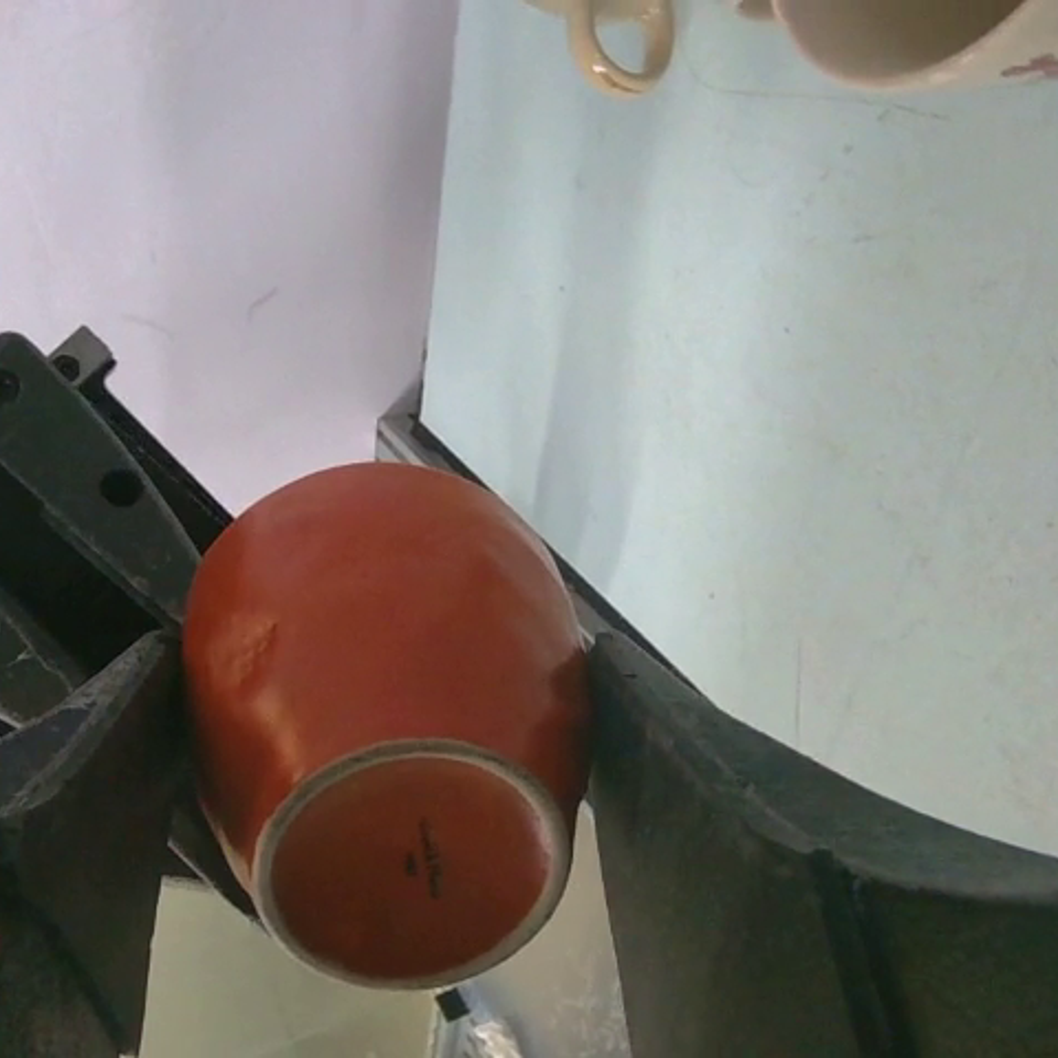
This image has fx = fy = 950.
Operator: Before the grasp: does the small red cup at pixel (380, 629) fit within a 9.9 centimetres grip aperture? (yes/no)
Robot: yes
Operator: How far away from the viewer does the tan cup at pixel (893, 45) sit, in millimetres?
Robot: about 235 millimetres
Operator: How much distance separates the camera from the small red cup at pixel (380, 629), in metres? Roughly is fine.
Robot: about 0.12 metres
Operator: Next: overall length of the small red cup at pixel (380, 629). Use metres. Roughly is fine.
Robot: about 0.07 metres
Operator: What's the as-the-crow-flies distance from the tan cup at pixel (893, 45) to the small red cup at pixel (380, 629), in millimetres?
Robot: about 219 millimetres
